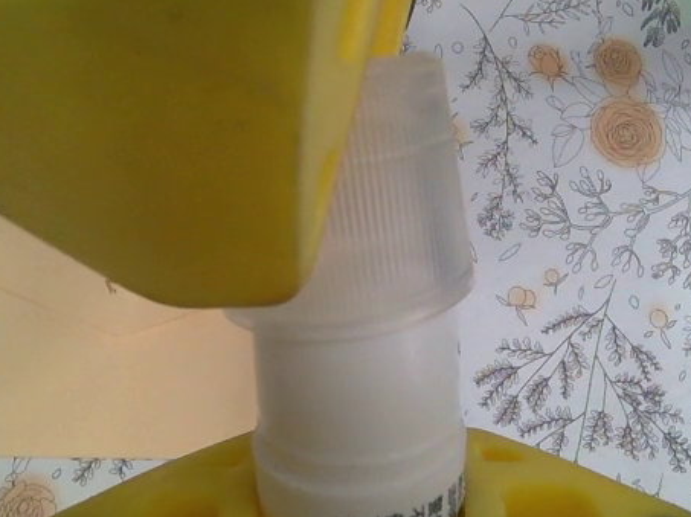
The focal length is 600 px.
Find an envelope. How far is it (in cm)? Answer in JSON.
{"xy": [9, 351], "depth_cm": 26.5}
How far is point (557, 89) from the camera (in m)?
0.31
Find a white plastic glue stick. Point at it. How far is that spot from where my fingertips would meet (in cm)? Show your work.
Where the fingertips would meet: pixel (364, 459), depth ≈ 9.4 cm
White plastic glue stick: pixel (359, 439), depth ≈ 5.9 cm
Ahead = object depth − fingertip depth = 5.9 − 9.4 = -3.5 cm
Right of the fingertips ≈ -0.1 cm
Down from the fingertips ≈ -1.5 cm
Distance = √(ahead² + right² + down²) = √((-3.5)² + (-0.1)² + (-1.5)²) = 3.8 cm
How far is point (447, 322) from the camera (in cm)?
6.2
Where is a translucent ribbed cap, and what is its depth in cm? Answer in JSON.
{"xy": [394, 267], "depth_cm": 5.7}
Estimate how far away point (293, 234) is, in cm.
4.2
